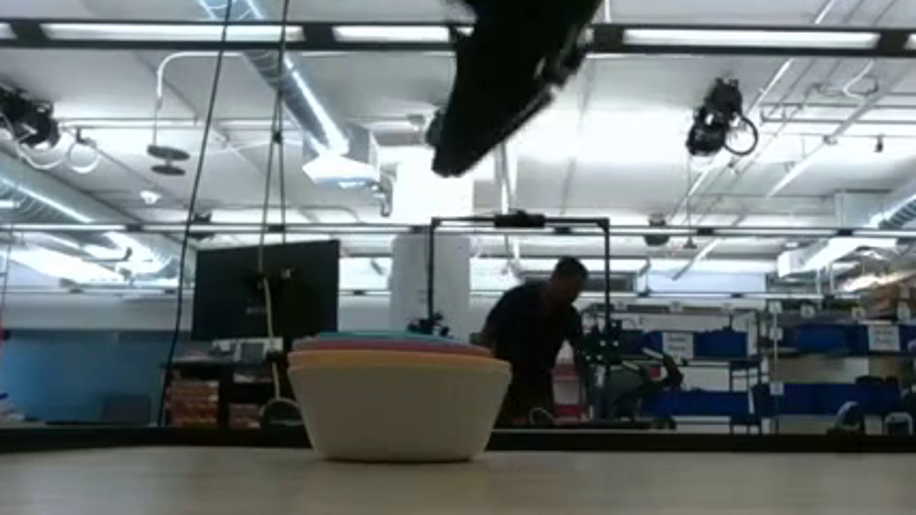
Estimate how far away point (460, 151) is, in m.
0.377
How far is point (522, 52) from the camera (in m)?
0.337
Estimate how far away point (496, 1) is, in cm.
29.2
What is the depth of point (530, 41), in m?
0.295
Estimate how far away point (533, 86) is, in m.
0.348
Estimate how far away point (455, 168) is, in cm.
38.3
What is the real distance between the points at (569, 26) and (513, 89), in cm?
6.3
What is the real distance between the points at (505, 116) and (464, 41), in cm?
4.1
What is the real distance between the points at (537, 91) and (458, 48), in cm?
4.5
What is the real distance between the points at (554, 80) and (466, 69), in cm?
12.8
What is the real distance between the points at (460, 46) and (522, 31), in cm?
6.5
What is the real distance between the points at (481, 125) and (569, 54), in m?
0.104
